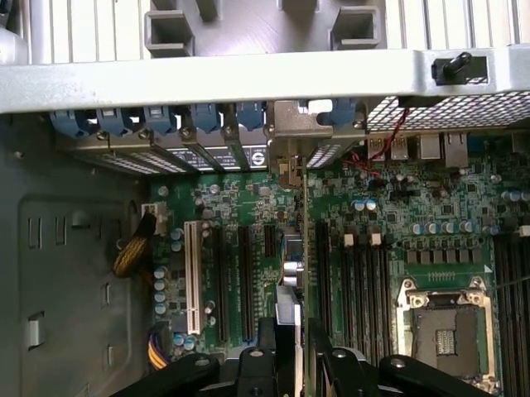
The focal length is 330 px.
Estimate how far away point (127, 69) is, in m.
0.114
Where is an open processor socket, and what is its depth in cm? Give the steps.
Location: (445, 331)
Edges: (398, 336), (493, 334)
Span in the image = √((493 − 398)² + (336 − 334)²) = 95 px
Physical span ≈ 7.7 cm
Distance = focal length × physical span / span in the image = 330 × 7.7 / 95 = 26.7 cm
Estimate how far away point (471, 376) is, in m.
0.254
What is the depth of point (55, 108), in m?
0.116
